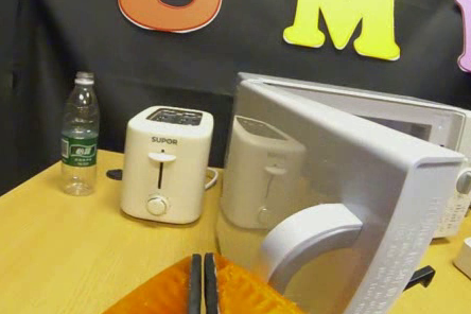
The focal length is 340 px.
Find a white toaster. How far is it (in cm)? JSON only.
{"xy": [167, 150], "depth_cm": 45.3}
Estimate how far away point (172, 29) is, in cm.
85.2
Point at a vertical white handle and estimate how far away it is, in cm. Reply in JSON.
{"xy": [323, 227], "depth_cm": 13.3}
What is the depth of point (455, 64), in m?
0.856
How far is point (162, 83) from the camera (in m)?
0.856
